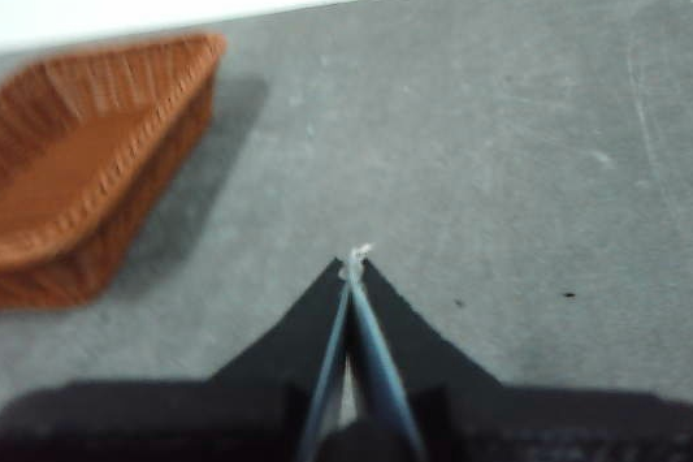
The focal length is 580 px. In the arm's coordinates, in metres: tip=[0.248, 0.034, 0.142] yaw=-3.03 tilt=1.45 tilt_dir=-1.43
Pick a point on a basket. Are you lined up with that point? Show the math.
Basket: pixel (68, 167)
Going straight down, the gripper lands: below the picture
Error right in the picture: about -0.254 m
Error up in the picture: about 0.306 m
Picture right, in the arm's axes = (cos(yaw), sin(yaw)) = (cos(-3.03), sin(-3.03)) = (-0.994, -0.111)
Picture up, in the arm's axes = (-sin(yaw), cos(yaw)) = (0.111, -0.994)
Move = error right * picture right + error up * picture up = -0.254 * (-0.994, -0.111) + 0.306 * (0.111, -0.994) = (0.286, -0.276) m
Target = tip + move = (0.248, 0.034) + (0.286, -0.276) = (0.534, -0.242) m
Length of the move = sqrt(0.286^2 + (-0.276)^2) = 0.397 m
Lined up (within 0.02 m)? 0.397 >= 0.02, so no
